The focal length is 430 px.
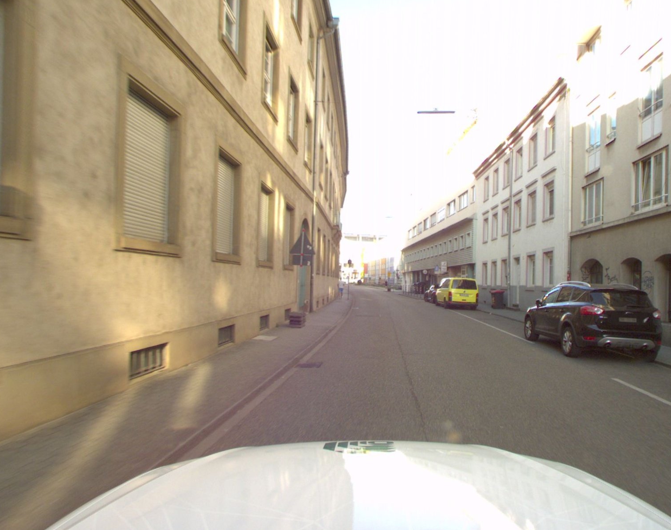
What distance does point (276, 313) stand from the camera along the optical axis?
13.3 meters

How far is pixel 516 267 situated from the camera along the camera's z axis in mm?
23885

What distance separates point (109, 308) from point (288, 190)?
9.87m

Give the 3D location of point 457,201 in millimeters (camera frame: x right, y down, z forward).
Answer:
(10957, -5596, 38338)

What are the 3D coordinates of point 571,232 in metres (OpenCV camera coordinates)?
(9.31, -1.26, 16.59)

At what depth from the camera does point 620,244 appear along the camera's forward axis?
1317 cm

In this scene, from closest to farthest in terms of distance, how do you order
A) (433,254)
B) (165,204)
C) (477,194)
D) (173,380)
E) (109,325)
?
(109,325) < (173,380) < (165,204) < (477,194) < (433,254)

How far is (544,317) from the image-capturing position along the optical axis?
11022mm

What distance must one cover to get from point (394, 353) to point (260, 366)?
10.1 feet

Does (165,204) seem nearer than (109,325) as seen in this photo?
No

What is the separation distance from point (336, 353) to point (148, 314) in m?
4.23

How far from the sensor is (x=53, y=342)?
4.53 metres

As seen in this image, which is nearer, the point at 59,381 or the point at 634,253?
the point at 59,381

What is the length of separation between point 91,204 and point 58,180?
0.51m

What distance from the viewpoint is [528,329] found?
1212 cm

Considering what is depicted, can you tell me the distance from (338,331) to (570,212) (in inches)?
422

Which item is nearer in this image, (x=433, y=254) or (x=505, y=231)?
(x=505, y=231)

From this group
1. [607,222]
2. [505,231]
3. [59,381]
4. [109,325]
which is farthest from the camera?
[505,231]

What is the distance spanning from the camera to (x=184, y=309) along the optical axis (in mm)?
7249

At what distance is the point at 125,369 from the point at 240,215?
4.96 meters

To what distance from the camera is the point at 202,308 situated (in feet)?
26.0

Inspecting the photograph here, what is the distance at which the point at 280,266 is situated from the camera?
13.7 metres

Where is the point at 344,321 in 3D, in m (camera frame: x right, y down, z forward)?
(0.35, 2.13, 16.22)
